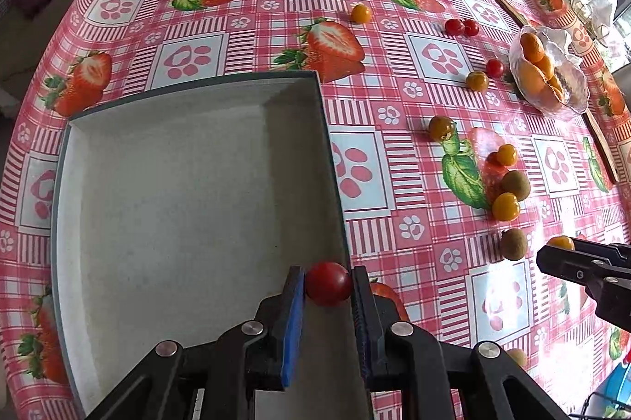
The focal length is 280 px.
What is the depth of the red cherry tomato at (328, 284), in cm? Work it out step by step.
True size ≈ 1.9 cm
Edge pixels: (328, 261), (328, 306)
Apparent size = 306 − 261 = 45 px
Depth = focal length × true size ÷ apparent size = 280 × 1.9 ÷ 45 = 11.8 cm
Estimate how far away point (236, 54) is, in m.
0.225
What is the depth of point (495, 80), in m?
0.261
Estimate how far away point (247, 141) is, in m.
0.200
